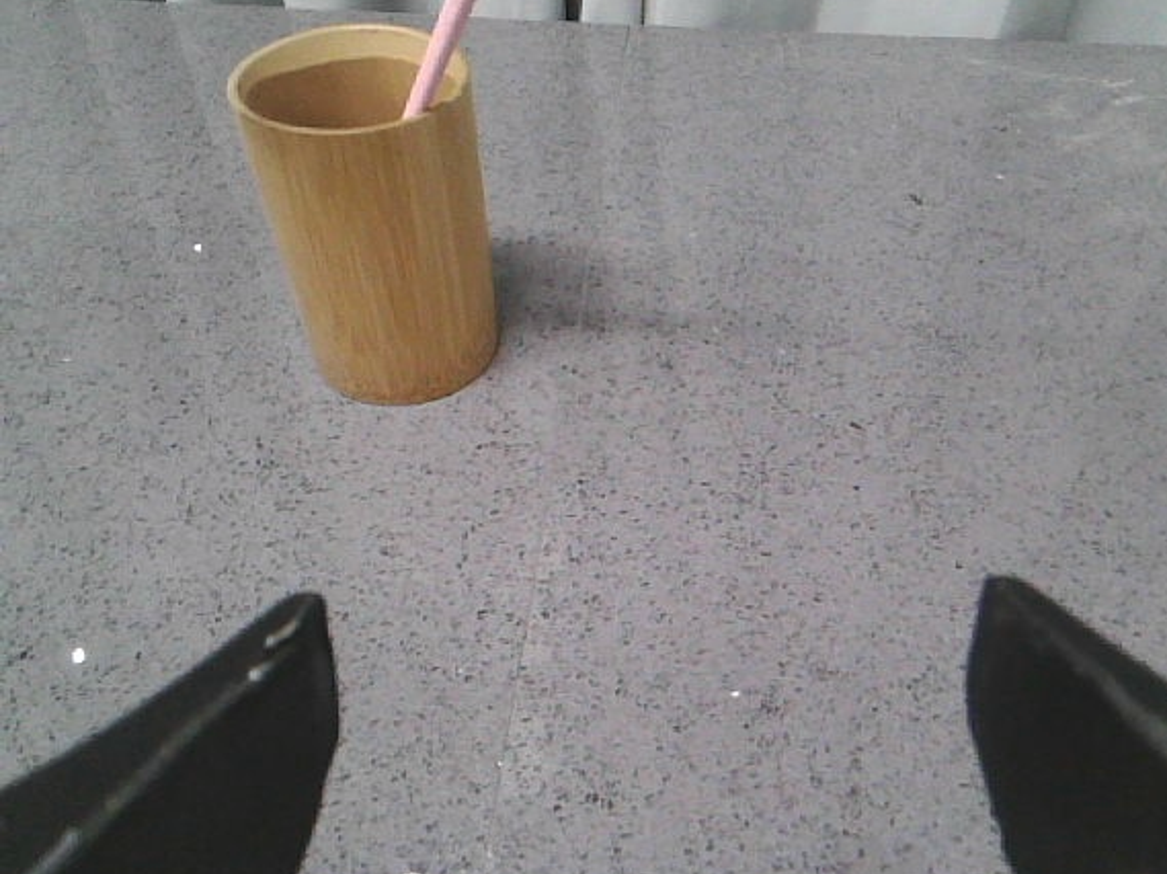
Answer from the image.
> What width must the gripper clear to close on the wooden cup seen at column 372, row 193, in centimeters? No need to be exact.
Around 8 centimeters, I'd say.
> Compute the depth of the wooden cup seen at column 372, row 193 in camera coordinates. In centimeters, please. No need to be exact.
Depth: 34 centimeters.
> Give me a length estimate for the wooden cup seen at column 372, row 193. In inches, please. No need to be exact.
I'd say 6 inches.
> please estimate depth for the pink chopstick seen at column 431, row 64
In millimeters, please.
The pink chopstick seen at column 431, row 64 sits about 325 millimeters away.
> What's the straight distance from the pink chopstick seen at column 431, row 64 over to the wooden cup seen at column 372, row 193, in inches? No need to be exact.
Somewhere around 2 inches.
